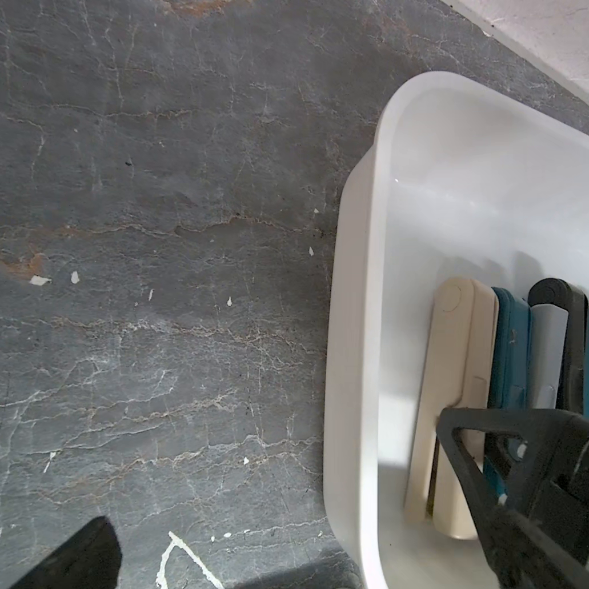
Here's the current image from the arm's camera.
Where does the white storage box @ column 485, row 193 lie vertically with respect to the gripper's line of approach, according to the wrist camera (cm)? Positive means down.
-4.5
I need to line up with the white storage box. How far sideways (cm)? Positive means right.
12.5
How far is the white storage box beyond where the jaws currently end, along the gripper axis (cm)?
21.9
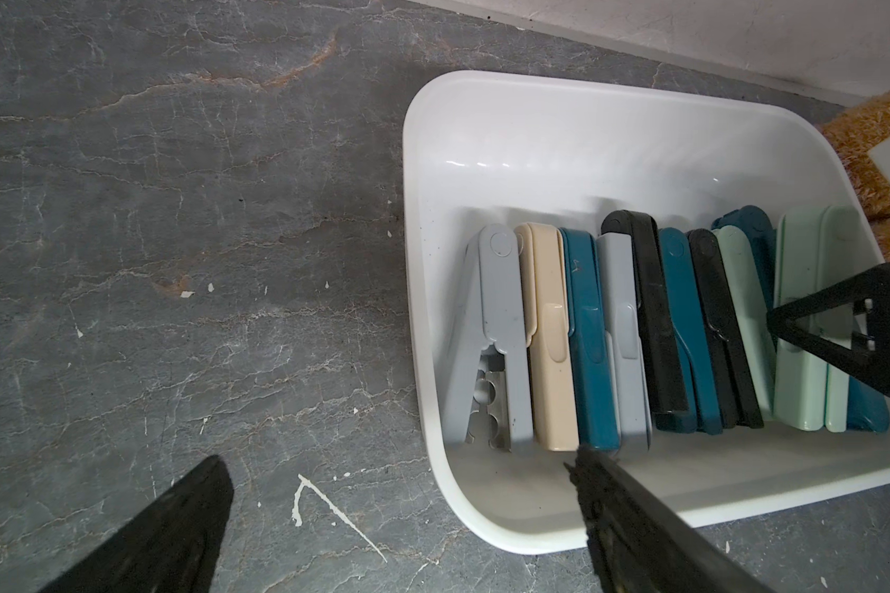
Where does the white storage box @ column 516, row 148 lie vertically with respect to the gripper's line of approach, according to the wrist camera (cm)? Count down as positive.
-4.9
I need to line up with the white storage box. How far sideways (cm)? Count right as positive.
8.8
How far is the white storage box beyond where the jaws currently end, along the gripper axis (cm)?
23.1
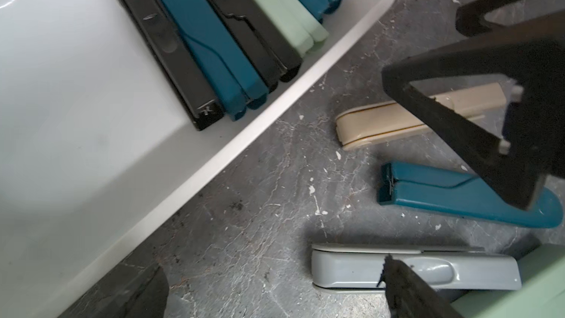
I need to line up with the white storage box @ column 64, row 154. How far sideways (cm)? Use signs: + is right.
-15.9
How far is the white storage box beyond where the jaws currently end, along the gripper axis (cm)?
10.1
